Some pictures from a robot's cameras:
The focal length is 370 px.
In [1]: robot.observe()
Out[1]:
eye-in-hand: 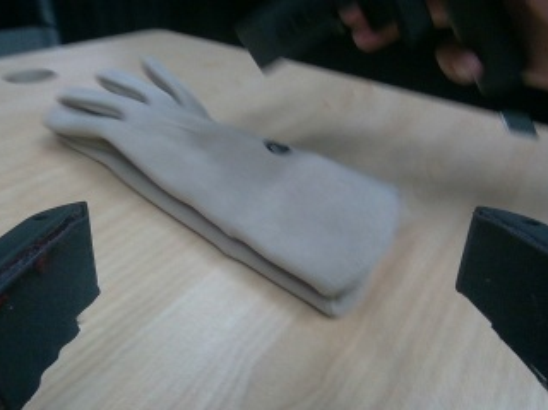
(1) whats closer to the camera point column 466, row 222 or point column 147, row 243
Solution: point column 147, row 243
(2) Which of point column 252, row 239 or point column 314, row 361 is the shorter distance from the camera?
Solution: point column 314, row 361
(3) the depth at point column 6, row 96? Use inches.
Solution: 13 inches
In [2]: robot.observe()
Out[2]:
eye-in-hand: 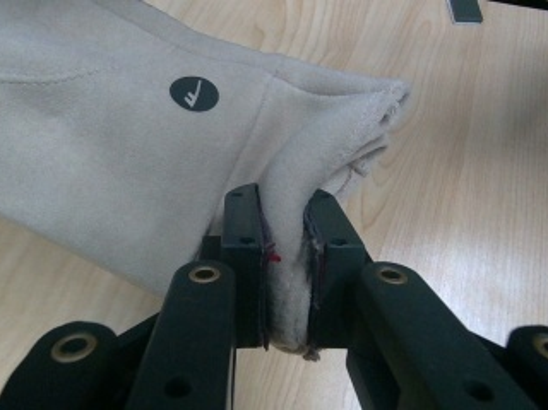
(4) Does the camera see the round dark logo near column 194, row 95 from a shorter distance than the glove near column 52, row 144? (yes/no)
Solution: no
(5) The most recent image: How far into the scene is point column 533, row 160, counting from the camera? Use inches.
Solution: 10 inches
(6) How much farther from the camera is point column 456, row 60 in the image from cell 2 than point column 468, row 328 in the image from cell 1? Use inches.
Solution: 5 inches
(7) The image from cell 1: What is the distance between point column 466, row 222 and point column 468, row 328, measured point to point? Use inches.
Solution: 3 inches
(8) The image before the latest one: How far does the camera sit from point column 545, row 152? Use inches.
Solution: 12 inches
